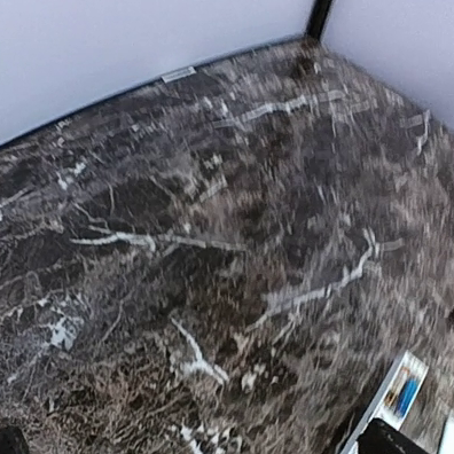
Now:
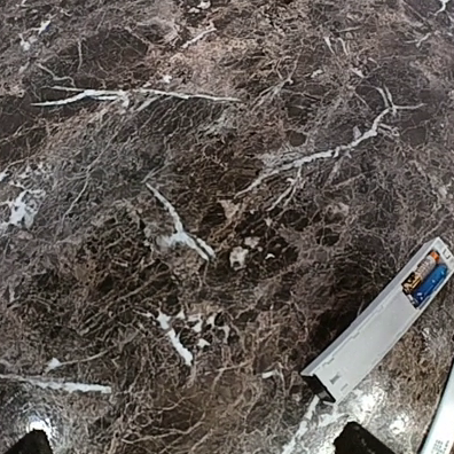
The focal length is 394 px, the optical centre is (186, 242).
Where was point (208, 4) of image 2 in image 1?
[220, 159]
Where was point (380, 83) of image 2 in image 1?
[364, 225]
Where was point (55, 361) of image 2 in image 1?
out of view
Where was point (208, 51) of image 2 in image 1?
[221, 203]
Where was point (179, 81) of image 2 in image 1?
[197, 231]
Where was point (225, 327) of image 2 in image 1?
[238, 438]
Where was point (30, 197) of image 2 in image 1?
[69, 323]
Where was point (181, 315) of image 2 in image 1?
[201, 429]
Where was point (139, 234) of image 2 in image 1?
[165, 361]
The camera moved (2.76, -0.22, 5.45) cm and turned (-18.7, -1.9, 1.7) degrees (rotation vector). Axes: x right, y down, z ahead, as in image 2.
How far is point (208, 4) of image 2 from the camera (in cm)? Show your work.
In image 1: (220, 159)
Lens distortion: too large to triangulate
Depth by eye ≈ 34.2 cm
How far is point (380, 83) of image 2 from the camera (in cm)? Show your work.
In image 1: (364, 225)
Lens distortion: too large to triangulate
Depth by eye ≈ 32.8 cm
